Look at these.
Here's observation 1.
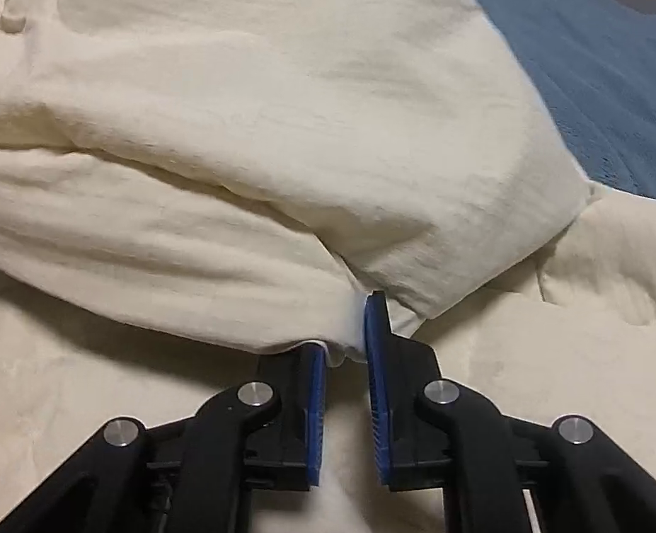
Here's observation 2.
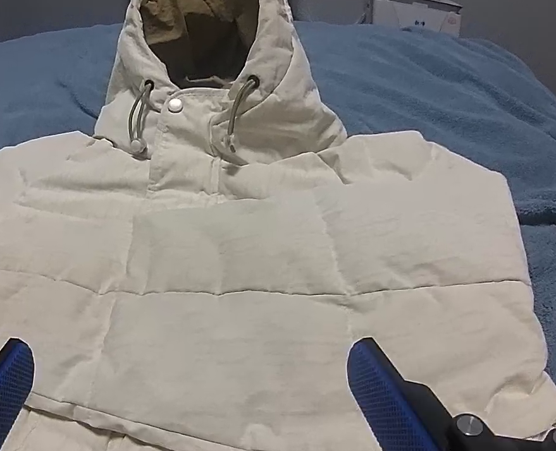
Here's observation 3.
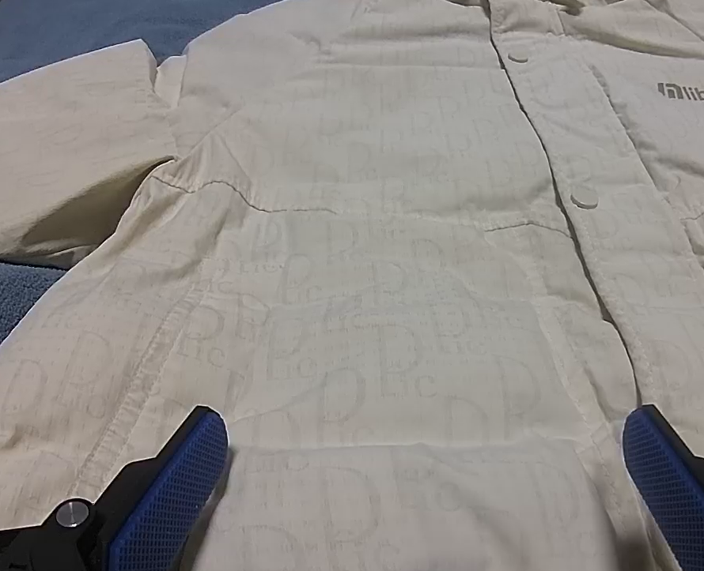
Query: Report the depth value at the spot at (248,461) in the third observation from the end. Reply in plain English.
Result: Measured from the camera, the spot at (248,461) in the third observation from the end is 67mm away.
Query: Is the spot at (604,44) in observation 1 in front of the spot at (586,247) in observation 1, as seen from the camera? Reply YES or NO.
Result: NO
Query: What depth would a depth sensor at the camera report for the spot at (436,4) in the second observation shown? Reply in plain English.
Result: The camera is separated from the spot at (436,4) in the second observation shown by 1264mm.
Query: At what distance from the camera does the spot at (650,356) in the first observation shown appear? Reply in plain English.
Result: The range from the camera to the spot at (650,356) in the first observation shown is 148mm.
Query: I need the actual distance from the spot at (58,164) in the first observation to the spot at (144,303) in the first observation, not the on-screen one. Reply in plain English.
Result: A straight line from the spot at (58,164) in the first observation to the spot at (144,303) in the first observation would be 48mm long.
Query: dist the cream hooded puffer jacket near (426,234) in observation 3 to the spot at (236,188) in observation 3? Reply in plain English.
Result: The Euclidean distance from the cream hooded puffer jacket near (426,234) in observation 3 to the spot at (236,188) in observation 3 measures 102mm.
